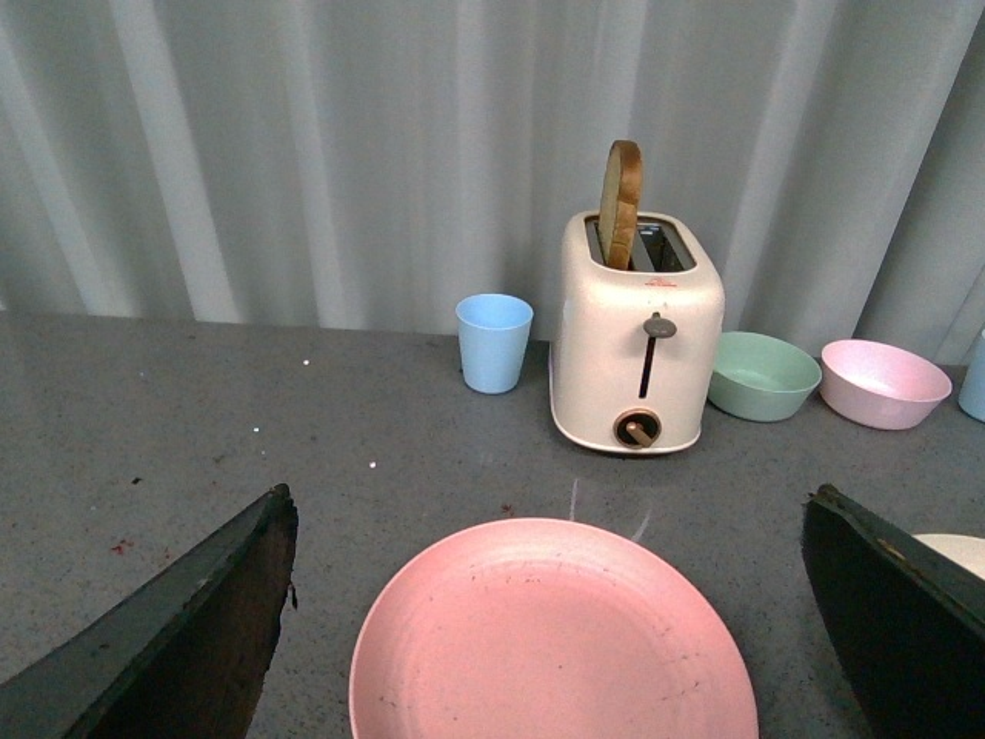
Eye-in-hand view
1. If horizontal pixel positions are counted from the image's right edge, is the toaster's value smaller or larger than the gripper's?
smaller
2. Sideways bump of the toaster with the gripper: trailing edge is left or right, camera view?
left
